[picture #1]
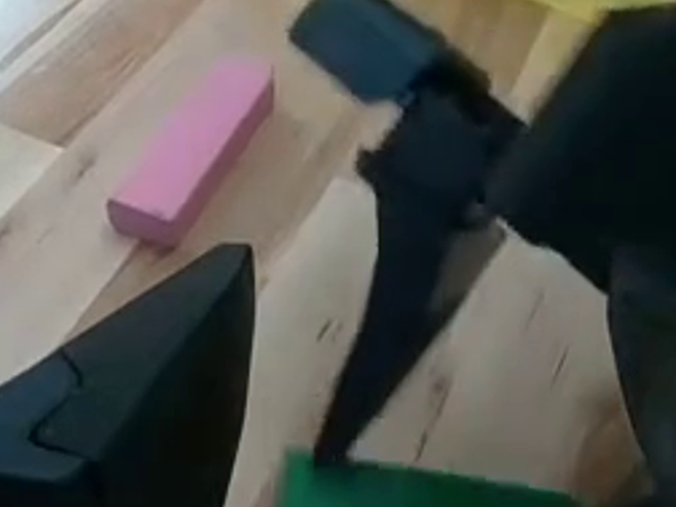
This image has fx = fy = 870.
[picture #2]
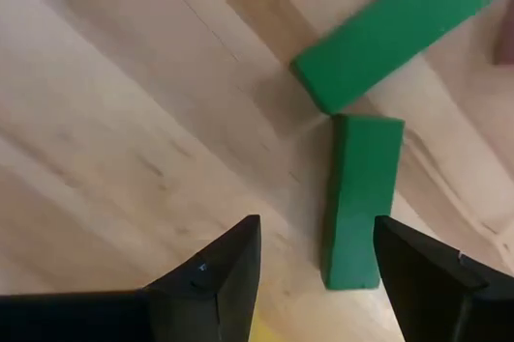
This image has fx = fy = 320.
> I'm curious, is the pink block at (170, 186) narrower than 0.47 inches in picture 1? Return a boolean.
false
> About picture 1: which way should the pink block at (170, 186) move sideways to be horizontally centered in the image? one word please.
right
